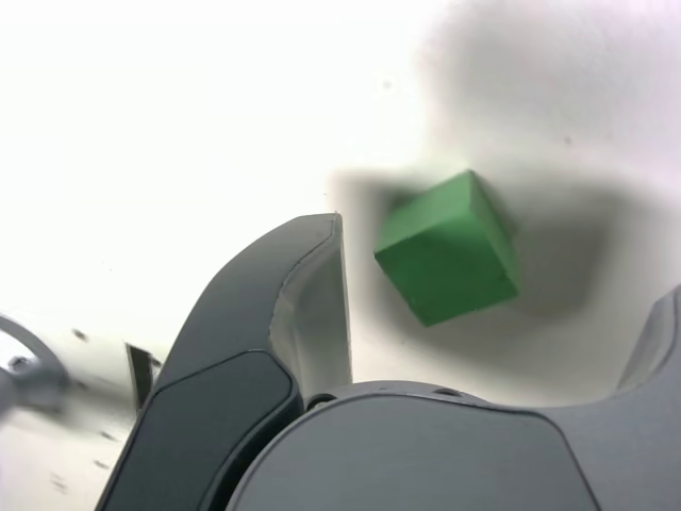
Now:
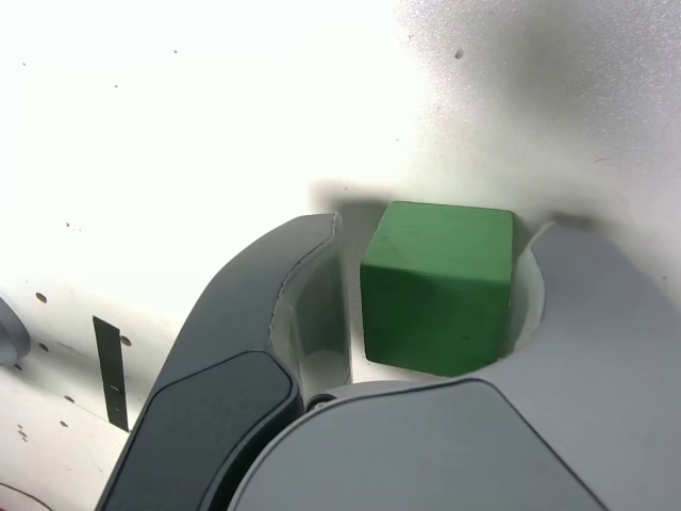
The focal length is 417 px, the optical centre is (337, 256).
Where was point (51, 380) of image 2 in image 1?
[88, 419]
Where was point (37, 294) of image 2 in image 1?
[76, 332]
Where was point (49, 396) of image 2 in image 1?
[86, 437]
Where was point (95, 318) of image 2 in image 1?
[127, 345]
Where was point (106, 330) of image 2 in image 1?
[138, 356]
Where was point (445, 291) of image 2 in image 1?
[400, 249]
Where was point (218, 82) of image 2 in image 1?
[219, 128]
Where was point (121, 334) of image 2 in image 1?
[151, 357]
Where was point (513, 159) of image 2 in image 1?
[440, 152]
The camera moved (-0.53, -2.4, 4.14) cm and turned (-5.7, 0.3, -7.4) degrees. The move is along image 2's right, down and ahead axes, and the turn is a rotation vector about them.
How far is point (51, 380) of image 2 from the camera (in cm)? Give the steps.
In image 1: (88, 419)
Lens distortion: small
Without the rotation = (88, 419) rotated by (5.7, -0.3, 7.4) degrees = (77, 341)
Shift in y = 341 − 380 = -39 px
Pixels from centre = 341 − 256 = 85 px
Depth = (focal length × move down − pixels from centre × move ahead) ÷ shift = (417 × (-2.4) − 85 × 4.14) ÷ (-39) = (-1000.8 − 351.9) ÷ (-39) = -1352.7 ÷ (-39) = 34.7 cm
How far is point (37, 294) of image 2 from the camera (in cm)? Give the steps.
In image 1: (76, 332)
Lens distortion: small
Without the rotation = (76, 332) rotated by (5.7, -0.3, 7.4) degrees = (70, 256)
Shift in y = 256 − 294 = -38 px
Pixels from centre = 256 − 256 = 0 px
Depth = (focal length × move down − pixels from centre × move ahead) ÷ shift = (417 × (-2.4) − 0 × 4.14) ÷ (-38) = (-1000.8 − 0) ÷ (-38) = -1000.8 ÷ (-38) = 26.3 cm
